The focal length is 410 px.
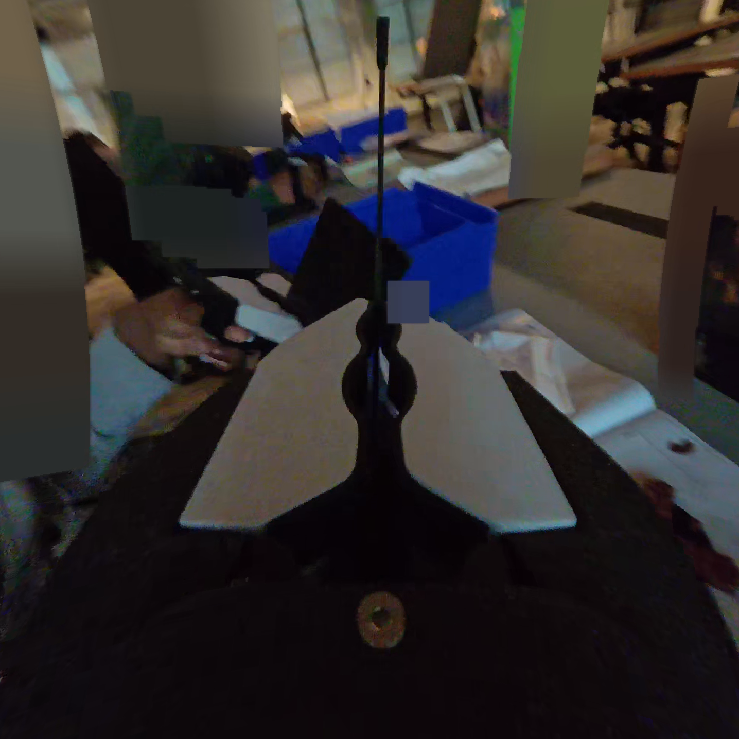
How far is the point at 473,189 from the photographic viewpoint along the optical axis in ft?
2.377

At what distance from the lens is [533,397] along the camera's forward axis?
0.287ft

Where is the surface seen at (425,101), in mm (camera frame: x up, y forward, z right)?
(2940, 4264, 607)

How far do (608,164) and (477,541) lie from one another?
91.8cm

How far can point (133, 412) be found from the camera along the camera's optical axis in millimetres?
374

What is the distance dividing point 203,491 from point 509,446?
0.054 metres

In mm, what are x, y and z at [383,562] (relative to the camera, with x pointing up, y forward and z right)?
(-127, 288, 10)

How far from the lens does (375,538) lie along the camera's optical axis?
30.0cm

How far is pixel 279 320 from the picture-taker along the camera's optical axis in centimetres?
28.5

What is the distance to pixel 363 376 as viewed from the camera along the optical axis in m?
0.100

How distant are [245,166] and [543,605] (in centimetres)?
33.6

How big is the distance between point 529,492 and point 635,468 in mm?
272

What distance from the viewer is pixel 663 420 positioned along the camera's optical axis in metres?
0.310

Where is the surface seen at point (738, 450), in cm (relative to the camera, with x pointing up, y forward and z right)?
(-5.4, 27.7, 24.9)

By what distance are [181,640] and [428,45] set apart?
1497mm

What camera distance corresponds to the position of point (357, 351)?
0.100 metres

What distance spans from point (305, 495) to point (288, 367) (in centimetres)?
3.5

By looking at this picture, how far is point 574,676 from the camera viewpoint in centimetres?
4.7
